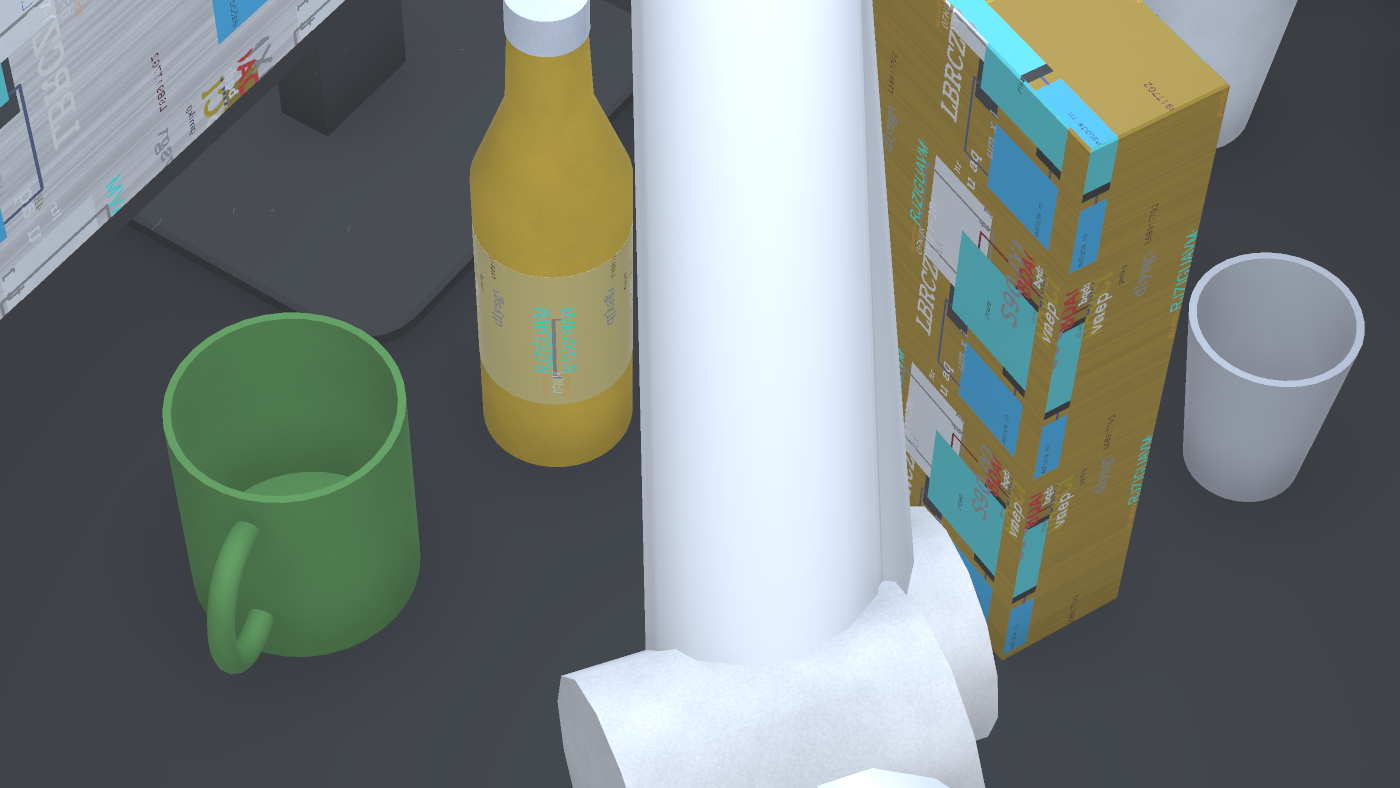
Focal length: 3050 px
The surface at (371, 603) is at a depth of 114.0 cm.
From where the picture was taken, the surface at (663, 381) is about 80.2 cm away.
The camera sees the cup located at (1267, 339) at a depth of 119.8 cm.
